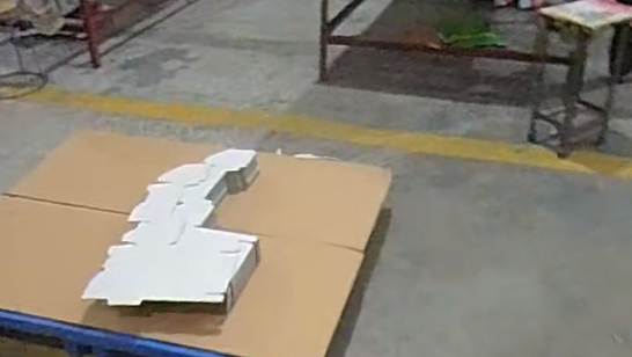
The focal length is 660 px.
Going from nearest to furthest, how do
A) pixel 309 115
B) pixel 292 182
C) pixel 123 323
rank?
1. pixel 123 323
2. pixel 292 182
3. pixel 309 115

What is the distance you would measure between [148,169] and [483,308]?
1168mm

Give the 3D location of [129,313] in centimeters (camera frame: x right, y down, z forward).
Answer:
(-46.6, 33.6, 165.4)

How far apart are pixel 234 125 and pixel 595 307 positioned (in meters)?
1.584

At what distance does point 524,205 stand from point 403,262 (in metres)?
0.541

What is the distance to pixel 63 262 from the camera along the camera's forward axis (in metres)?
2.047

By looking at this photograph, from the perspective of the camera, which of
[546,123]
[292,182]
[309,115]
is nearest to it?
[292,182]

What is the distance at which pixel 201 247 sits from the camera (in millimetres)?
1775

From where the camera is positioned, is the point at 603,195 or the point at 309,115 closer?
the point at 603,195

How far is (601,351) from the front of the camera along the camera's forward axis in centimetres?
169.0

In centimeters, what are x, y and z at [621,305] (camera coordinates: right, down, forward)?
(82.6, 34.3, 179.5)

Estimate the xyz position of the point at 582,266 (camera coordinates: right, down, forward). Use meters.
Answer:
(0.783, 0.256, 1.945)

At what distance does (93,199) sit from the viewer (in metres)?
2.104

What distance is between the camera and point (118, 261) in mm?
1719

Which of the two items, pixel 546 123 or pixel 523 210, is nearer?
pixel 523 210

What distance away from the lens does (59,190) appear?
208.9 cm

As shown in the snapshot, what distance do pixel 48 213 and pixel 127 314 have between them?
0.573 metres

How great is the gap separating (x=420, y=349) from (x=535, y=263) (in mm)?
499

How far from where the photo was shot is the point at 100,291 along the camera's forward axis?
64.55 inches

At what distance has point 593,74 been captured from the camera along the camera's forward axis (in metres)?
2.614

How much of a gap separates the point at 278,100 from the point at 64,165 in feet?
3.386

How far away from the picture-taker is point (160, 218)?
185.5cm

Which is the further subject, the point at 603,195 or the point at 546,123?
the point at 546,123
